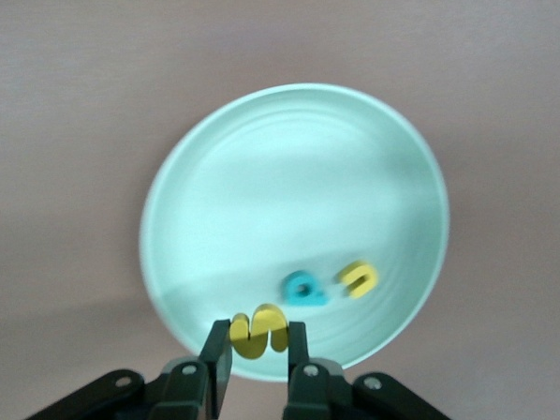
* **farther of pixel column 327, row 36 and pixel column 401, row 368:** Pixel column 401, row 368
